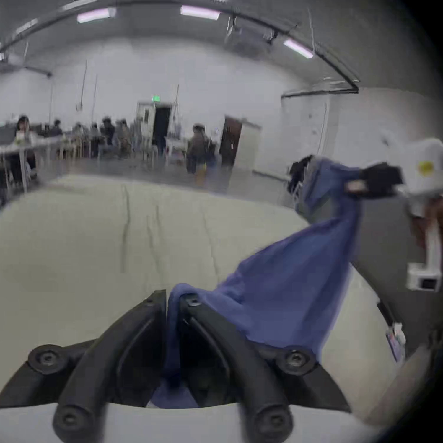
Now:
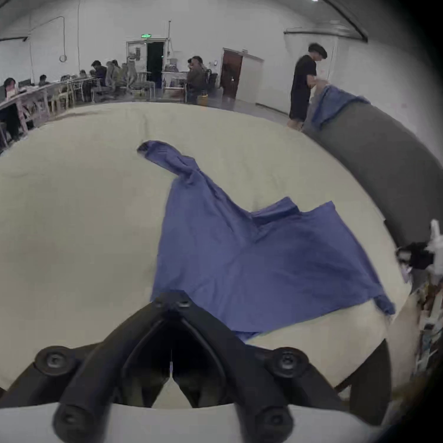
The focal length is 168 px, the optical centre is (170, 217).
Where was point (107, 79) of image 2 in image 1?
[114, 139]
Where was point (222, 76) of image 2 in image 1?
[222, 143]
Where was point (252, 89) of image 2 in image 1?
[249, 157]
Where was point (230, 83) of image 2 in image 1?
[229, 150]
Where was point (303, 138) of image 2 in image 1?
[296, 221]
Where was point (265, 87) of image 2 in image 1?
[262, 154]
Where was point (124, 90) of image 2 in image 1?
[128, 152]
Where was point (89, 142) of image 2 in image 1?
[66, 238]
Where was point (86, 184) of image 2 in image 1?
[52, 303]
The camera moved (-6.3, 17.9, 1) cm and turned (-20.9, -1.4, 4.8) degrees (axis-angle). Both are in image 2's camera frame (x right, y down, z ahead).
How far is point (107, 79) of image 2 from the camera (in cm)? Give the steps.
In image 1: (114, 139)
Lens distortion: too large to triangulate
Depth ≈ 308.6 cm
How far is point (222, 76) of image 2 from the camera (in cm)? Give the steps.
In image 1: (222, 143)
Lens distortion: too large to triangulate
Depth ≈ 475.0 cm
